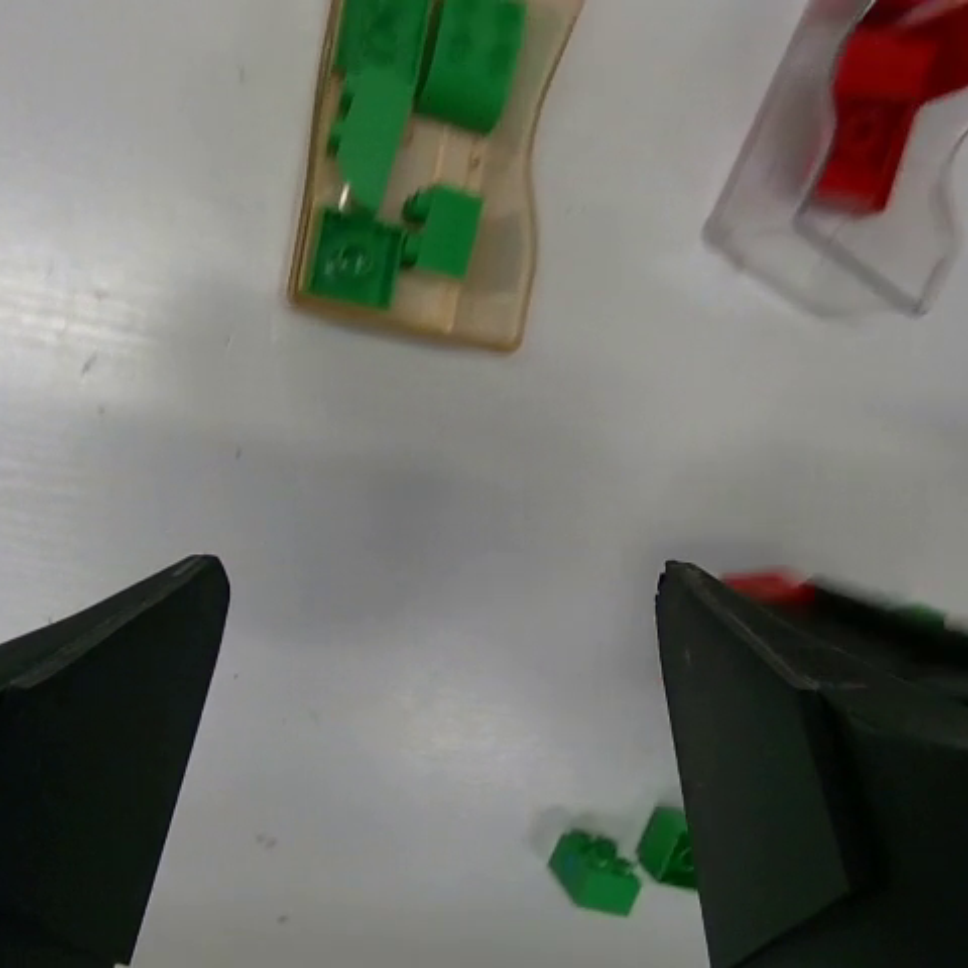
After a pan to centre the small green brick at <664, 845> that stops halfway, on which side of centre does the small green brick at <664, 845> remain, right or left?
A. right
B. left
A
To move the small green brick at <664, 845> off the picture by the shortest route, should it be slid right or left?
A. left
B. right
B
